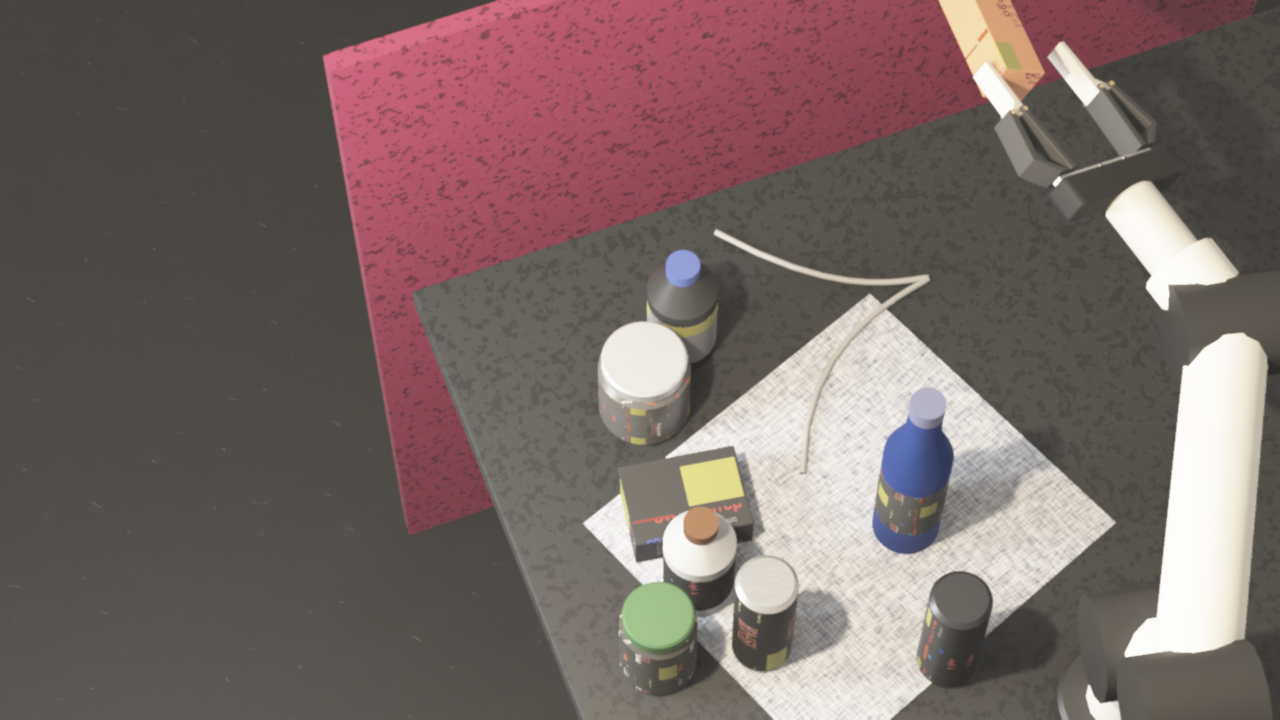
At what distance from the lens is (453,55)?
8.697 feet

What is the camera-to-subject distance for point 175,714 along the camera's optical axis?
11.068 feet

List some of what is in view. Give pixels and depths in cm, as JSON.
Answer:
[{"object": "box", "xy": [681, 493], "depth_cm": 247.9}]

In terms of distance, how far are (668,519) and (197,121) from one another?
1.523 meters

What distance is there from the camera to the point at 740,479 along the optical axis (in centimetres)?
248.6

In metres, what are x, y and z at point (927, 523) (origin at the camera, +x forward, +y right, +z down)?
(2.442, 0.250, 0.142)

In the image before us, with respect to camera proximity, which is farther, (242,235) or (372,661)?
(242,235)

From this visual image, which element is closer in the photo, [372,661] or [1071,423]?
[1071,423]

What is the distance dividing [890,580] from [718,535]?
190 mm

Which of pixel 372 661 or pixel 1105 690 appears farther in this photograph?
pixel 372 661

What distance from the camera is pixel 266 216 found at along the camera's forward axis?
370.8 centimetres

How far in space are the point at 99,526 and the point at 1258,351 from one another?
1676 millimetres

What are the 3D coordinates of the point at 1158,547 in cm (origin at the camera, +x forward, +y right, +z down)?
(249.6, 46.0, 16.6)

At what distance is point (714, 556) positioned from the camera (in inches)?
93.68

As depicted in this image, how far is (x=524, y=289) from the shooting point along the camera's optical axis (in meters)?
2.624

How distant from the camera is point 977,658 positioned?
2399 mm

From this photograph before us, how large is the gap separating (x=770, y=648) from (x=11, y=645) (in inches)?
53.27

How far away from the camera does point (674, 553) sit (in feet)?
7.829
